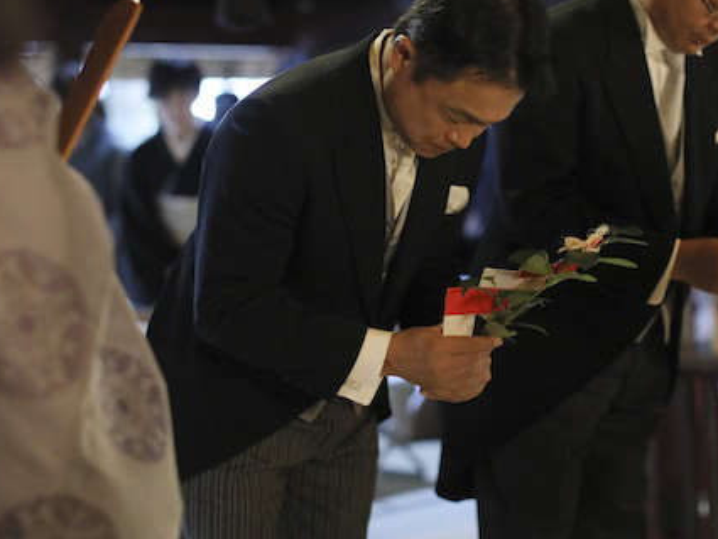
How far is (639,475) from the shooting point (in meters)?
2.66

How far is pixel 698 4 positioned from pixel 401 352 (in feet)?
2.82

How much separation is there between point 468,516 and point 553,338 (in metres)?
2.36

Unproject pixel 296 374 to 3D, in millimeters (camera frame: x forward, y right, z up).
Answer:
(1940, -88, -148)

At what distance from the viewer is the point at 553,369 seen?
245 cm

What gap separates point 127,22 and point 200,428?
2.14ft

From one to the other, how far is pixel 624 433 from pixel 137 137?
4.72 m

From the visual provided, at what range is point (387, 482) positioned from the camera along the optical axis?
5276 mm

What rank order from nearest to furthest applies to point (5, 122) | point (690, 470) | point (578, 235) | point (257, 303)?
point (5, 122) → point (257, 303) → point (578, 235) → point (690, 470)

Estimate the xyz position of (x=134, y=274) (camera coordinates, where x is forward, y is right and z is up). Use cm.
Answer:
(438, -71, -1)

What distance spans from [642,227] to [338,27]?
4145 mm

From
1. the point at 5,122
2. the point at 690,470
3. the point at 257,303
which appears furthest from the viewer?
the point at 690,470

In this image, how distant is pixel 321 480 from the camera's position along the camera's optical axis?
2.16 m

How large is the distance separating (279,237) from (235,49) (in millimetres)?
4692

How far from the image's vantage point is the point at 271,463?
2.08 metres

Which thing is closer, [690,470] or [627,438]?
[627,438]

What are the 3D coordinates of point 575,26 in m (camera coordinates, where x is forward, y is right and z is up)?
(2.45, 0.40, 0.45)

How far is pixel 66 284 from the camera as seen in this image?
1094 millimetres

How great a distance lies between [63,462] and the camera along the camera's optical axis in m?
1.09

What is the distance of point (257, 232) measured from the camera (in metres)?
1.94

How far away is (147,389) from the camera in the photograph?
121cm

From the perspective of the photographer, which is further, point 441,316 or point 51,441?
point 441,316
